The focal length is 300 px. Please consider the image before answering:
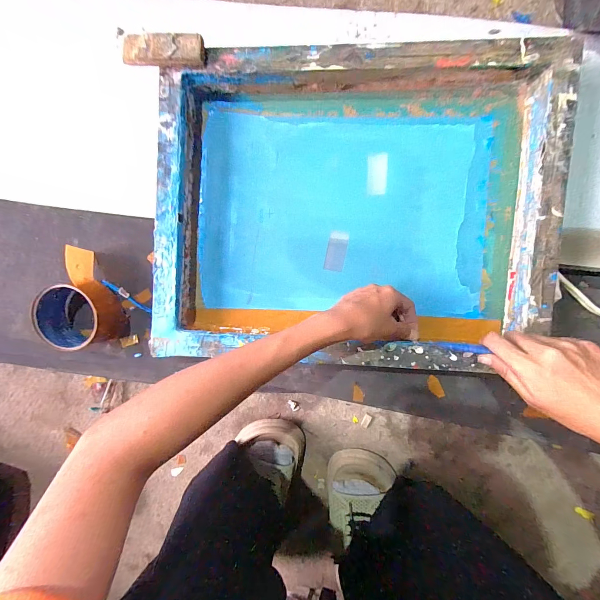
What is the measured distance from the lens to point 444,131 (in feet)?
1.170

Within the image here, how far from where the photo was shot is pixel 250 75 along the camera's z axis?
0.341 metres

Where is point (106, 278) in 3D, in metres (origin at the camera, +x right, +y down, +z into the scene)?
(-0.262, -0.030, 0.401)

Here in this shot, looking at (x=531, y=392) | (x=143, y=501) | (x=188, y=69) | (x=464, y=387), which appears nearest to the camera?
(x=531, y=392)

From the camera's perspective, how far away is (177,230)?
35.4 centimetres

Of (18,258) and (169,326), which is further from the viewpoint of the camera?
(18,258)

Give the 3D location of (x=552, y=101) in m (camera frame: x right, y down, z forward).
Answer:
(0.266, -0.210, 0.311)

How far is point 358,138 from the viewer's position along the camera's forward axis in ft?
1.201

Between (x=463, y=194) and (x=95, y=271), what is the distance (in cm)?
48.7

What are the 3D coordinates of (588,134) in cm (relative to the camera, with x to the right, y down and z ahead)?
(34.4, -19.8, 35.3)

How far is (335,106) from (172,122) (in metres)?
0.197

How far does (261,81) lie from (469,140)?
0.257 metres

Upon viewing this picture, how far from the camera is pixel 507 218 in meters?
0.356

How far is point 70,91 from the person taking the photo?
0.626 metres

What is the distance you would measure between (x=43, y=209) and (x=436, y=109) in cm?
51.7

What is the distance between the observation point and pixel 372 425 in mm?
460

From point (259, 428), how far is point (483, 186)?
0.445 m

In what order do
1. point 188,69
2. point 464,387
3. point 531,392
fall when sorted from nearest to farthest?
point 531,392 → point 188,69 → point 464,387

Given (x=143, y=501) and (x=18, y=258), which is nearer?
(x=18, y=258)

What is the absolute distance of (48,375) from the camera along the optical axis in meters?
0.493

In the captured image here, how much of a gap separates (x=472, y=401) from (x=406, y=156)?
32.2cm

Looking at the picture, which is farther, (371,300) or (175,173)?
(175,173)

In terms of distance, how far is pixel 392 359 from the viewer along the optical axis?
1.123ft
